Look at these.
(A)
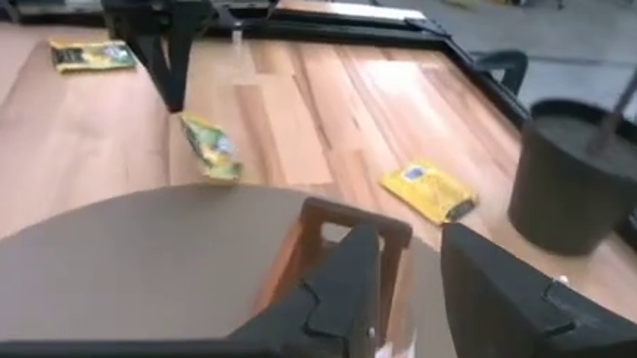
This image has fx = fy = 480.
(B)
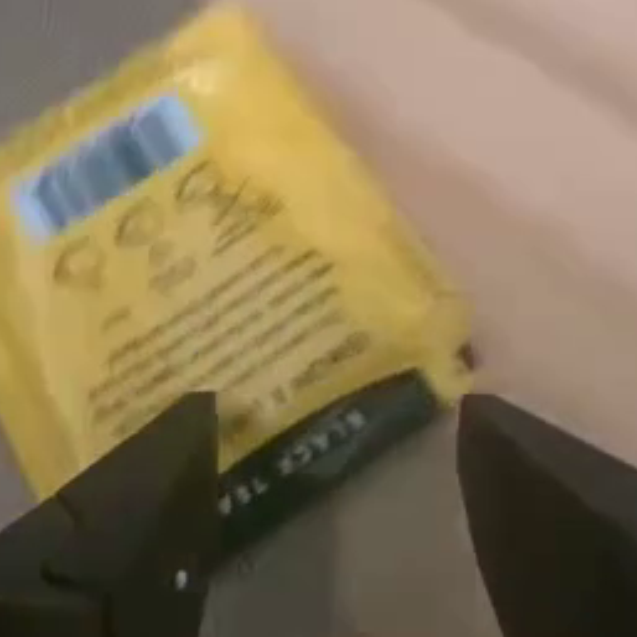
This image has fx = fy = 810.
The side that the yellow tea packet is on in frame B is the left.
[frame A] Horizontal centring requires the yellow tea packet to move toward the left.
